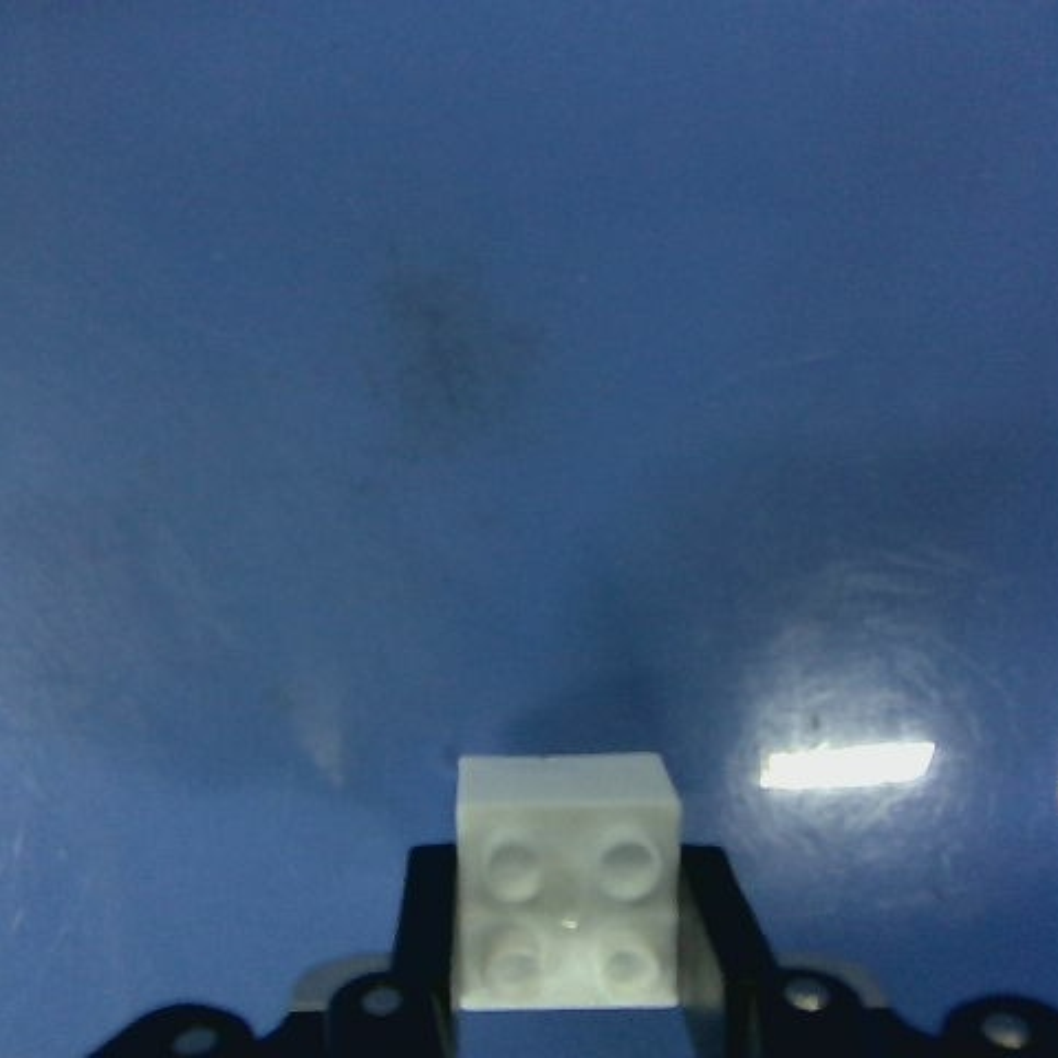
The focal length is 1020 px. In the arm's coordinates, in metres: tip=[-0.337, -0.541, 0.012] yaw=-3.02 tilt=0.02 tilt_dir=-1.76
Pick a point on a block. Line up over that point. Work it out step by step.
Block: pixel (567, 838)
Where the gripper would land: (576, 899)
Gap right in the picture ≈ -0.001 m
Gap up in the picture ≈ 0.013 m
Picture right, in the arm's axes = (cos(yaw), sin(yaw)) = (cos(-3.02), sin(-3.02)) = (-0.993, -0.121)
Picture up, in the arm's axes = (-sin(yaw), cos(yaw)) = (0.121, -0.993)
Move = gap right × picture right + gap up × picture up = -0.001 × (-0.993, -0.121) + 0.013 × (0.121, -0.993) = (0.003, -0.013) m
Target = tip + move = (-0.337, -0.541) + (0.003, -0.013) = (-0.334, -0.554) m
Distance to move = √(0.003² + (-0.013)²) = 0.013 m
Lined up before the move (within 0.02 m)? 0.013 < 0.02, so yes
